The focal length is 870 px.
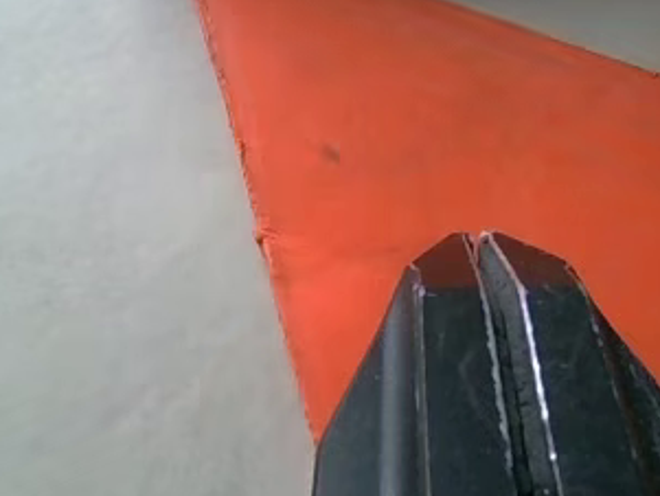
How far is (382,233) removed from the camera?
0.351 ft

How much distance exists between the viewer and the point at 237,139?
11.6cm

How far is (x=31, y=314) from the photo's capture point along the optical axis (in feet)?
0.349

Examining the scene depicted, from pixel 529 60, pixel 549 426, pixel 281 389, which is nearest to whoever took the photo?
pixel 549 426

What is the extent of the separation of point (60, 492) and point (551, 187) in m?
0.068

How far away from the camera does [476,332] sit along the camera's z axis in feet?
0.232

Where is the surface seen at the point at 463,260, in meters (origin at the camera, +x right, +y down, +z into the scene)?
(0.014, 0.001, 0.090)

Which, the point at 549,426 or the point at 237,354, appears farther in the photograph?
the point at 237,354

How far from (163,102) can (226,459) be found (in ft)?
0.167

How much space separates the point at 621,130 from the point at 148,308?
0.065 meters

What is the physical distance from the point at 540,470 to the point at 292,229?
2.17 inches

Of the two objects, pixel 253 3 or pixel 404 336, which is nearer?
pixel 404 336

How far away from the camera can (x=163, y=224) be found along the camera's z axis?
4.35 inches

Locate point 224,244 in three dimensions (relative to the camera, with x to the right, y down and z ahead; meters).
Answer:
(-0.013, -0.001, 0.108)

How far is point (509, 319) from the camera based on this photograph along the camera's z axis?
73 millimetres

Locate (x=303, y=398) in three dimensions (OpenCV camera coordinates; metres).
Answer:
(-0.003, 0.017, 0.098)

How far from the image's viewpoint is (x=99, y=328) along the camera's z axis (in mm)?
105

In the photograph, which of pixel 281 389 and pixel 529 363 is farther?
pixel 281 389

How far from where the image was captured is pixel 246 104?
11.9 centimetres

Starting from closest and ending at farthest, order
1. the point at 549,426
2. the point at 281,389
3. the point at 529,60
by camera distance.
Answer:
the point at 549,426 → the point at 281,389 → the point at 529,60

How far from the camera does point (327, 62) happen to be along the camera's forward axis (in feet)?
0.398

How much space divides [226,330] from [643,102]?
0.210 ft

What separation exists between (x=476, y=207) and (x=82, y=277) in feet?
0.161
